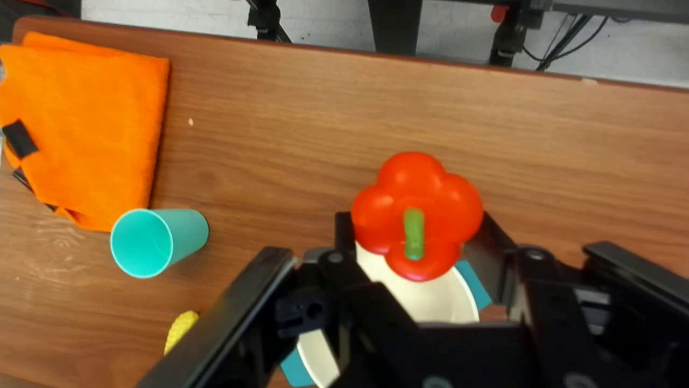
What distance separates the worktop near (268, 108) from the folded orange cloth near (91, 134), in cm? ~16.0 centimeters.
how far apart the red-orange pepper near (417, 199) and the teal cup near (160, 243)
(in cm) ~26.7 centimeters.
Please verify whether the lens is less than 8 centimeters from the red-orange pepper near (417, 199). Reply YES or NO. NO.
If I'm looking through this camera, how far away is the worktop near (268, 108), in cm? ~34.4 centimeters.
